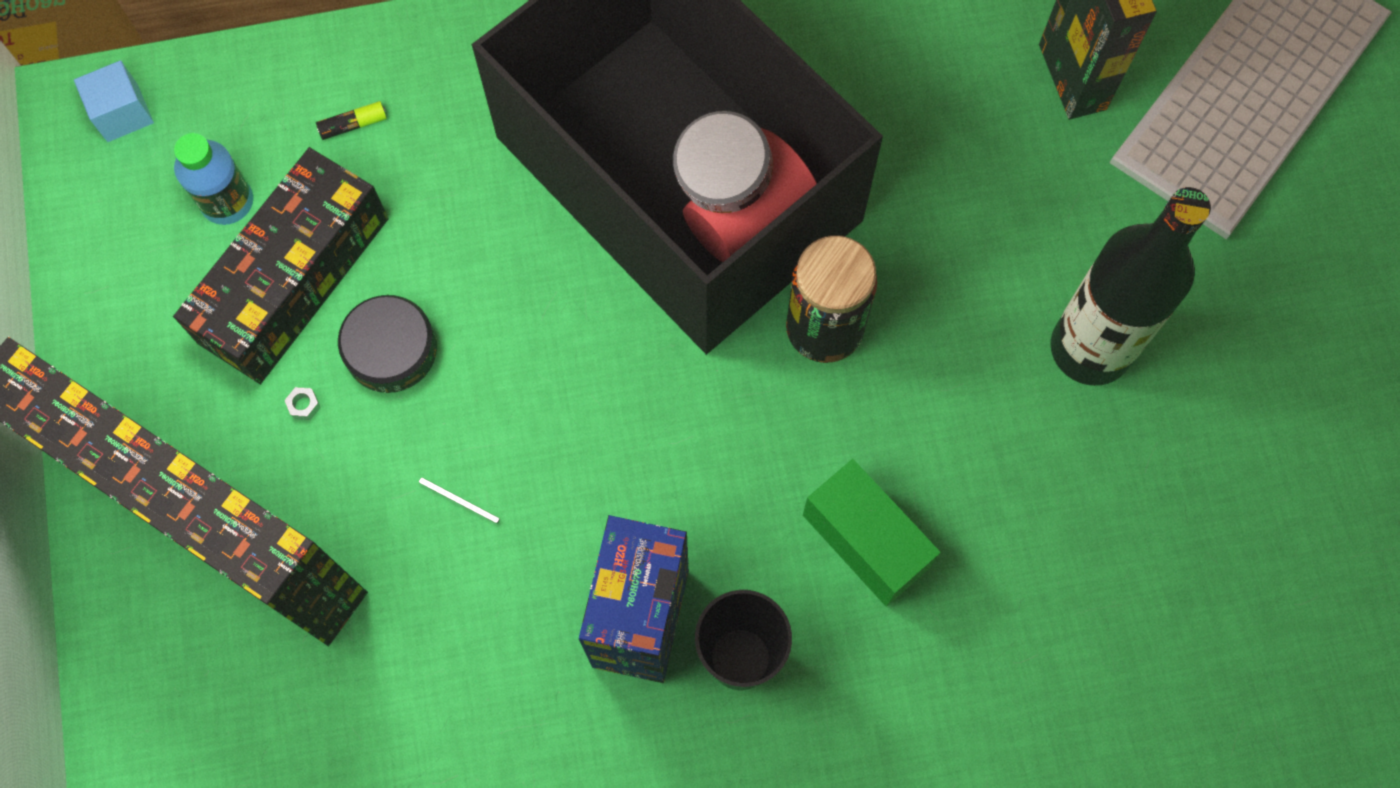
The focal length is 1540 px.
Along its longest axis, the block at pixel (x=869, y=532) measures 0.1 m.
